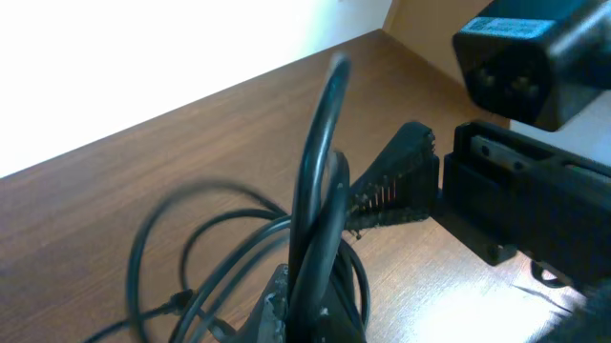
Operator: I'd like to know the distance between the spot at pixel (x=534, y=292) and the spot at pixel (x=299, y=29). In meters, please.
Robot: About 0.683 meters apart.
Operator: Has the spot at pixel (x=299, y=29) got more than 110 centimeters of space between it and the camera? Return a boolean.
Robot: False
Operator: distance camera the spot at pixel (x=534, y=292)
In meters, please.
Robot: Depth: 0.514 meters.
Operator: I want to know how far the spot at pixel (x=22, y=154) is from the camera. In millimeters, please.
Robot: It's roughly 470 millimeters from the lens.
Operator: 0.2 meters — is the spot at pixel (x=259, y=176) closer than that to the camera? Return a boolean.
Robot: False
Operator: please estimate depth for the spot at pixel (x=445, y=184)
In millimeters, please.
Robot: Its depth is about 192 millimeters.
